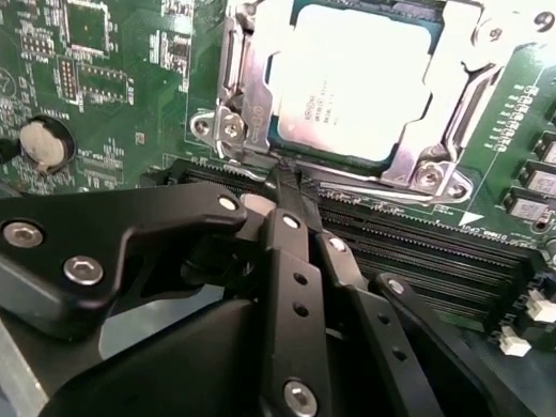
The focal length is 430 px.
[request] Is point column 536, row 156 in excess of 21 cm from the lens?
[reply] No.
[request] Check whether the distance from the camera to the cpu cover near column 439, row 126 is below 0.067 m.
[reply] No.
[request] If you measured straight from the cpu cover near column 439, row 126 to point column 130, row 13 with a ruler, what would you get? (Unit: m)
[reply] 0.107 m.
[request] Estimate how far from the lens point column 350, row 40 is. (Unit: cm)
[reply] 12.5 cm.
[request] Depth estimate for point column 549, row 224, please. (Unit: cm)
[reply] 15.2 cm.
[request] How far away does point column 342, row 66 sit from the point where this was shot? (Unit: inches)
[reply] 5.1 in.
